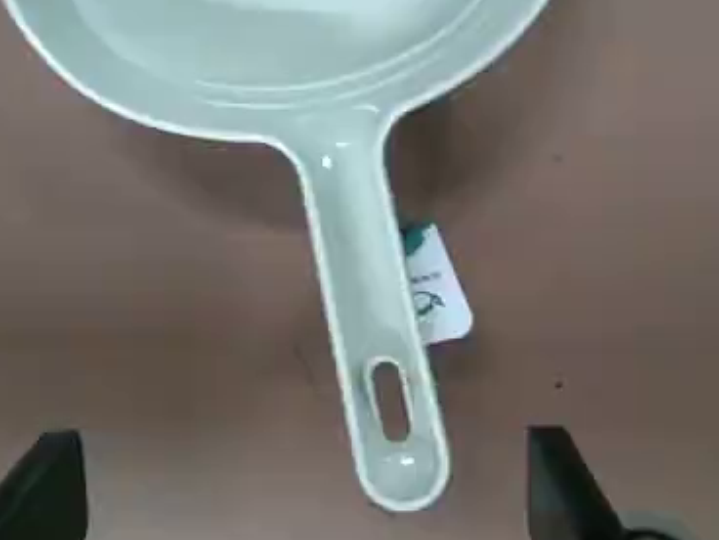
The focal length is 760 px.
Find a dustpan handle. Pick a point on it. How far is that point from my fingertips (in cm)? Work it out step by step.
Where the fingertips would meet: at (312, 435), depth ~ 15.6 cm
Dustpan handle: at (337, 151), depth ~ 26.3 cm
Forward = object depth - fingertip depth = 26.3 - 15.6 = 10.7 cm
Right of the fingertips ~ 0.3 cm
Down from the fingertips ~ -6.1 cm
Straight-line distance = sqrt(forward**2 + right**2 + down**2) = sqrt(10.7**2 + 0.3**2 + (-6.1)**2) = 12.3 cm
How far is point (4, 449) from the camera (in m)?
0.338
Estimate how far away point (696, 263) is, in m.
0.333
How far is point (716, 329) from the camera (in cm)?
33.7
